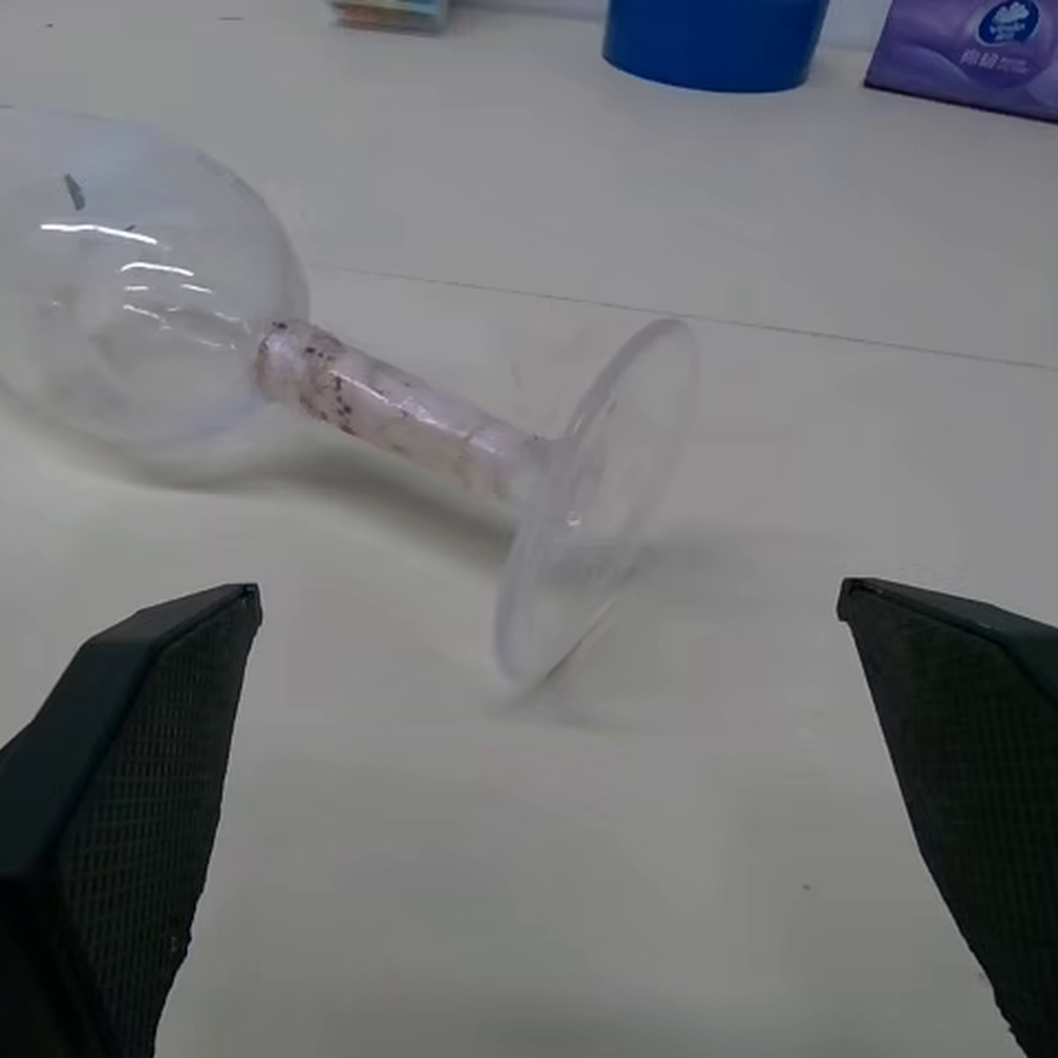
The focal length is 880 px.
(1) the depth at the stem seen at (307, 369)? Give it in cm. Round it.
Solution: 18 centimetres
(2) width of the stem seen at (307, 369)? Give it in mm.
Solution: 16 millimetres
